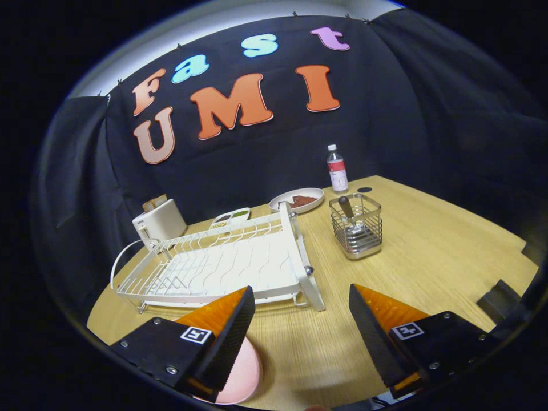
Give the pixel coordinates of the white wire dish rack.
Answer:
[225,265]

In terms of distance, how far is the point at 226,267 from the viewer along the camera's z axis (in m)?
0.37

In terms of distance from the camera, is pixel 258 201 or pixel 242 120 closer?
pixel 242 120

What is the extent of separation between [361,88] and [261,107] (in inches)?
18.46

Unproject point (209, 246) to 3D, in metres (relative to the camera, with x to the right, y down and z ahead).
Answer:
(-0.182, 0.128, 0.491)

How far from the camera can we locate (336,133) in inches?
28.26

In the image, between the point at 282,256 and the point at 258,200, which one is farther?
the point at 258,200

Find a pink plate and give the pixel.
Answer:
[240,373]

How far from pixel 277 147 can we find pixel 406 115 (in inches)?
25.99

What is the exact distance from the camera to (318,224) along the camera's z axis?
1.569 feet

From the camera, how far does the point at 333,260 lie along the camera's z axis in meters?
0.31

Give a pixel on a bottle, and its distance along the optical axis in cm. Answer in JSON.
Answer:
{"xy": [337, 169], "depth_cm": 60.1}

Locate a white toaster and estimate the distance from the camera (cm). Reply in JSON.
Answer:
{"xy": [158, 221], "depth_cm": 53.1}

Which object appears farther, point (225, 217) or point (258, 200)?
point (258, 200)

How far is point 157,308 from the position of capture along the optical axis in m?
0.27

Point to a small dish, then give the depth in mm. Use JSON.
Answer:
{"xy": [230, 217], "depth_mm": 711}

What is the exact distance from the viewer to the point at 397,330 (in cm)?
5.6

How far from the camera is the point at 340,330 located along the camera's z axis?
0.16 m

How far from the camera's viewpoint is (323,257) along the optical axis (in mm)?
330

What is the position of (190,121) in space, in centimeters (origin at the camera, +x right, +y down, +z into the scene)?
(-39.3, -43.7, 70.9)

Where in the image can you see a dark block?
(498, 299)

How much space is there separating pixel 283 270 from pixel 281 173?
1.812 ft

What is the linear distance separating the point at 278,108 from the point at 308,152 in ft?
0.85
